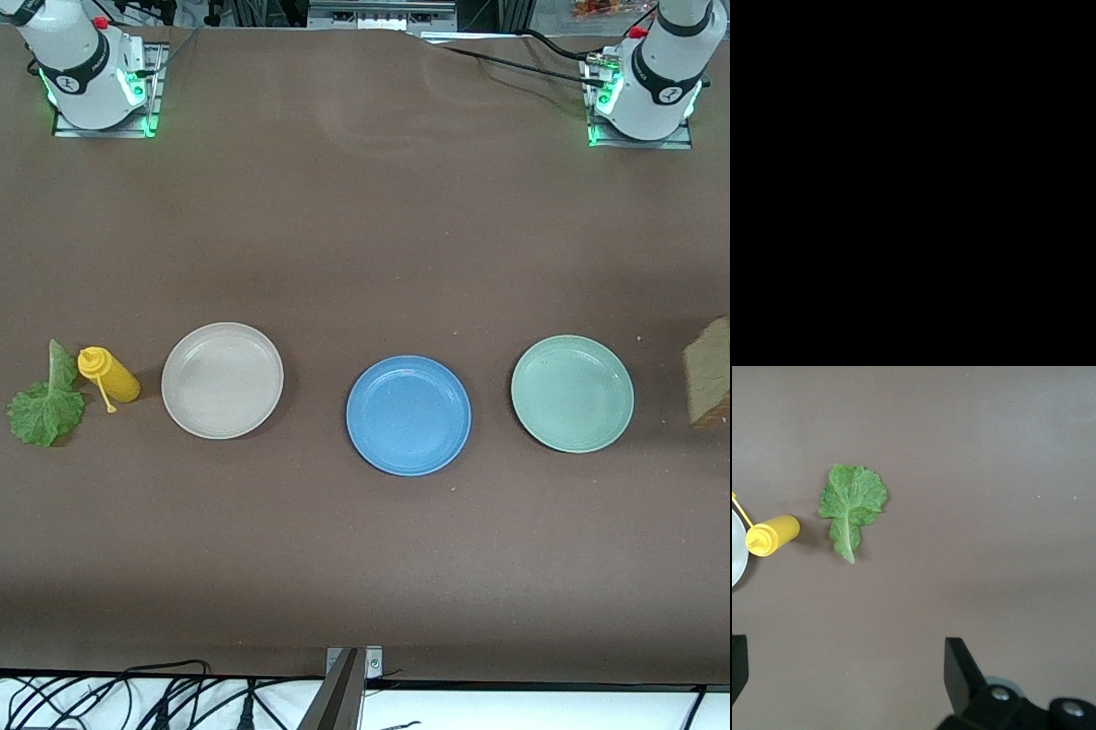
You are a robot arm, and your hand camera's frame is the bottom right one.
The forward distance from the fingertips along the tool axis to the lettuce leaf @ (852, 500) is 43.5 cm.
